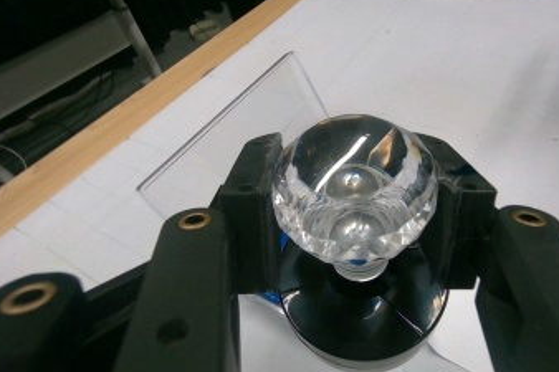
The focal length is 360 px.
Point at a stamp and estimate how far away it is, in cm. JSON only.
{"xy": [354, 200], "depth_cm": 8.8}
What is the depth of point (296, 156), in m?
0.097
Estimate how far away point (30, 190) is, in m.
0.352
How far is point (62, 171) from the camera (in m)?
0.367
